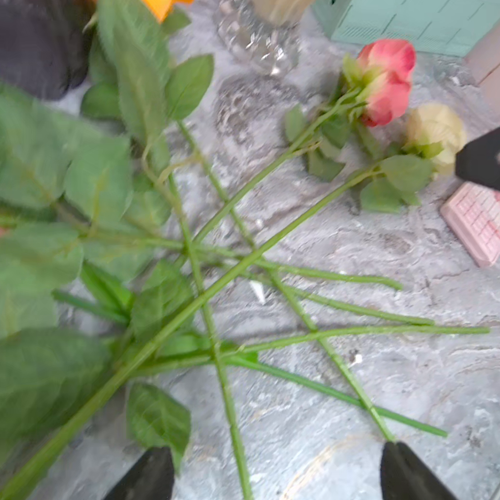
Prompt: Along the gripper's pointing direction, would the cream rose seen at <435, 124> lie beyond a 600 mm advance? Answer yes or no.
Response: no

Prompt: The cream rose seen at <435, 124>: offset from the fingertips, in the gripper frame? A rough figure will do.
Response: right: 17 cm, up: 6 cm, forward: 30 cm

